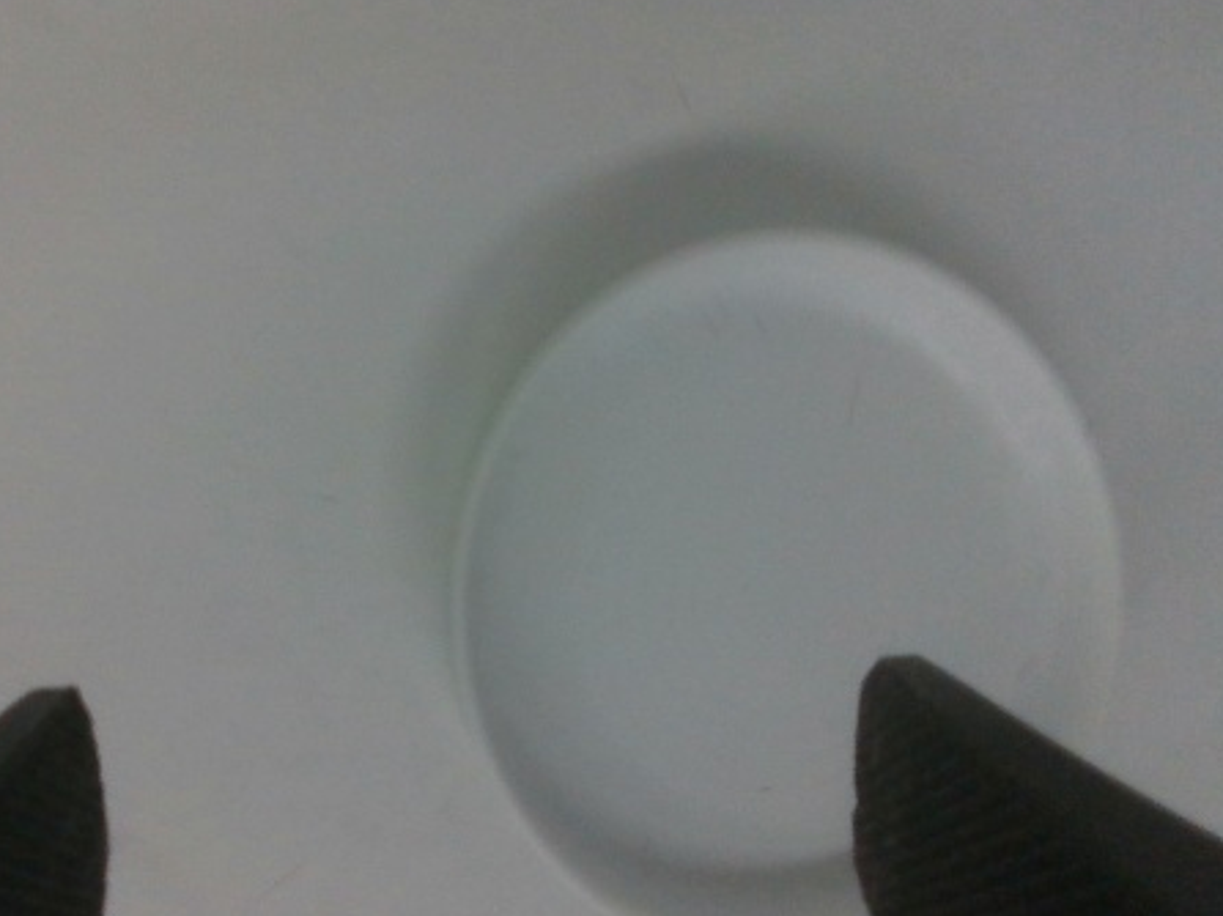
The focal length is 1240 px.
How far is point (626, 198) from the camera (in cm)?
34.1
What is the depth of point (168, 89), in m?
0.318
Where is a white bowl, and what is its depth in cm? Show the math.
Position in the image: (793, 547)
Endpoints: (517, 797), (1039, 357)
Size in the image = sqrt((1039 - 517)^2 + (797 - 357)^2) = 683 px
Physical size: about 19.3 cm
Depth = focal length * physical size / size in the image = 1240 * 19.3 / 683 = 35.0 cm
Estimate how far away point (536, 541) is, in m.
0.330
